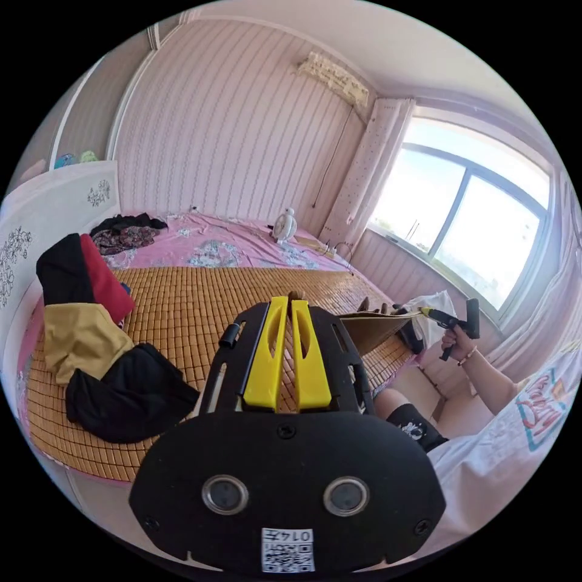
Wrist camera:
Q1. What's the camera depth reading for the surface at [374, 185]? Give it in metres.
A1. It's about 1.60 metres away.

Q2. What is the direct line distance between the surface at [347, 290] and the surface at [353, 221]? Give it in metres.
A2. It comes to 1.14 metres.

Q3. delta depth the surface at [354, 185] vs the surface at [416, 398]? Give it in metres.
A3. 0.60 metres behind.

Q4. Which one is deeper in the image, the surface at [276, 180] or the surface at [347, 290]?
A4. the surface at [276, 180]

Q5. Q: distance between the surface at [276, 180] and the surface at [407, 236]? Give it in metres.
A5. Just about 1.64 metres.

